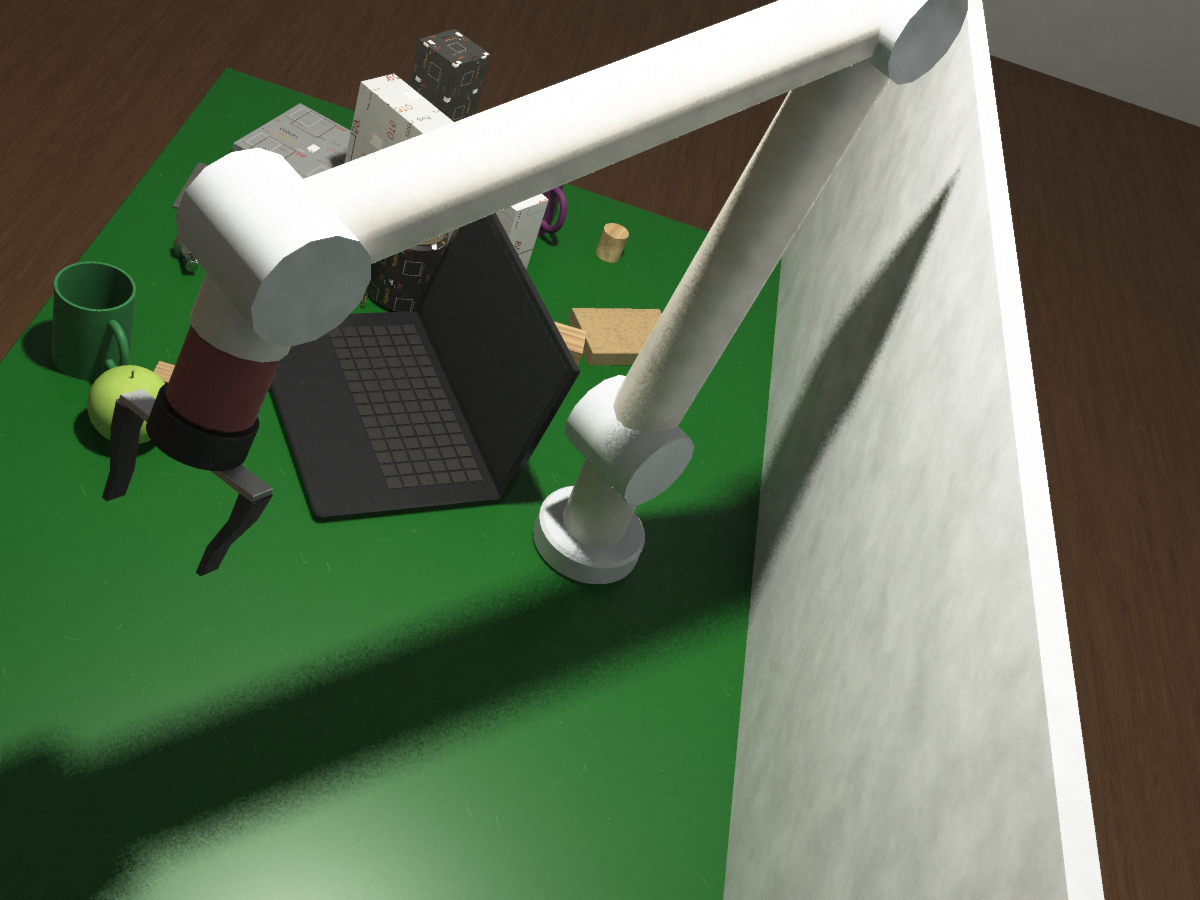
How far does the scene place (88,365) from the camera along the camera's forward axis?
1.520m

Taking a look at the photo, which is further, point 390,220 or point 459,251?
point 459,251

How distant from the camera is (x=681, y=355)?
1.370 meters

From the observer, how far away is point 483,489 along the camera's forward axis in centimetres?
157.5

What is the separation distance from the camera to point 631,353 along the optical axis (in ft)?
5.941

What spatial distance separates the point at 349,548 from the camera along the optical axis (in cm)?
147.4

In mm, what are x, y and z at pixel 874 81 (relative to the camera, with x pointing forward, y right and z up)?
(1215, 236, 317)

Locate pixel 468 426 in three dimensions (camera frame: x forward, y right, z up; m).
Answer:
(1.640, -0.152, 0.027)

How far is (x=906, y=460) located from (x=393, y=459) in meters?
0.619

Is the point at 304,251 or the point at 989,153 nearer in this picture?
the point at 304,251

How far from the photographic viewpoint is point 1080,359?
3.522m

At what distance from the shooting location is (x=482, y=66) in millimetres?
1908

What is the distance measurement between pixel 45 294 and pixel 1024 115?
308.9 centimetres

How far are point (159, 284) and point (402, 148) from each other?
31.21 inches

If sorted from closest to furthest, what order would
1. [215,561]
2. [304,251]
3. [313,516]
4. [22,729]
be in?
1. [304,251]
2. [215,561]
3. [22,729]
4. [313,516]

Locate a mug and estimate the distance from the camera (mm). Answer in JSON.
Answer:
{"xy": [92, 330], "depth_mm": 1488}

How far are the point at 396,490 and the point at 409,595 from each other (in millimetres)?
136

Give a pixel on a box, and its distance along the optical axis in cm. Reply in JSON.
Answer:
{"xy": [613, 333], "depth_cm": 182.8}

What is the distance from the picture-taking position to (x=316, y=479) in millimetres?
1513
